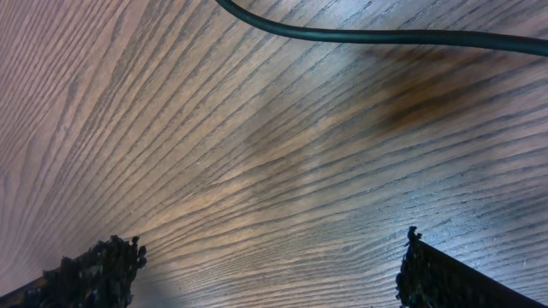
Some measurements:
Going by depth from the camera, is point [357, 109] the nearer one relative to point [202, 126]? Write 1 for yes and 0 for no.
Answer: 1
How far apart are point [202, 126] and point [132, 164] in real space, point to point?
Answer: Somewhere around 0.079 m.
Depth of point [170, 172] from the viewer?
Answer: I'd estimate 0.200 m.
Estimate the camera's range to point [221, 243].
Answer: Estimated at 0.205 m.
From the camera's point of view, which is nearer: point [132, 164] or point [440, 219]?
Answer: Point [440, 219], I think.
